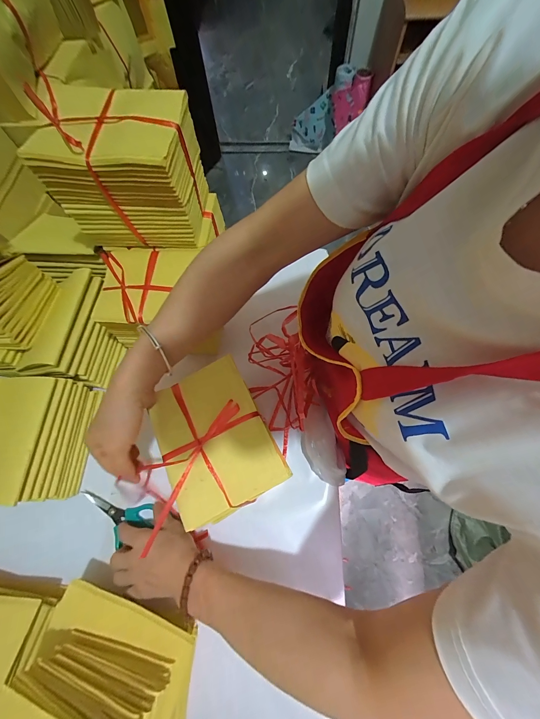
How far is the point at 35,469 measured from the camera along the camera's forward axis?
37.0cm

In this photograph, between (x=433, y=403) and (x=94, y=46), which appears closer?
(x=433, y=403)

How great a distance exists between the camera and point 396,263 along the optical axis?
194 millimetres

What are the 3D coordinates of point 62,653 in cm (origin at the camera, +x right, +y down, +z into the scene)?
(-20.3, 28.7, 27.1)

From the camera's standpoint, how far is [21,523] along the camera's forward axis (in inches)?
20.07

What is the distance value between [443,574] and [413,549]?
0.135m

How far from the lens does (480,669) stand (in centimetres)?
14.5

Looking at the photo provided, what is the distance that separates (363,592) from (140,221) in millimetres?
1420

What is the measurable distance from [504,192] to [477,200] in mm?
12

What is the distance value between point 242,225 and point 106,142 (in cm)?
18.5

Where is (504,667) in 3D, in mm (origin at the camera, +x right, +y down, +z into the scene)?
(117, 154, 139)

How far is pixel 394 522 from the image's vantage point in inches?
45.51

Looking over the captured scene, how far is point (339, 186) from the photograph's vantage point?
0.712 feet

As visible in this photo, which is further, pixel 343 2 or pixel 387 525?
pixel 343 2

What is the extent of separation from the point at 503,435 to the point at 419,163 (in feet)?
0.580

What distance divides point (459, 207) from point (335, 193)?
9.4cm

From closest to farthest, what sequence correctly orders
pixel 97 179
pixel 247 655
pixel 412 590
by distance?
pixel 247 655, pixel 97 179, pixel 412 590

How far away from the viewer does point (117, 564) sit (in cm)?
34.6

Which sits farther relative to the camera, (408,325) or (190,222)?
(190,222)

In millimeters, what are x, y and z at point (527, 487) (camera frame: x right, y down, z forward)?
(128, 64, 138)

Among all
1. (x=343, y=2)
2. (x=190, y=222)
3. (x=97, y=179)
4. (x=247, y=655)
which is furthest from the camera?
(x=343, y=2)

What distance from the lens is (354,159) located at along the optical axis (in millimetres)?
203

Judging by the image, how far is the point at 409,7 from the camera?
109.4cm
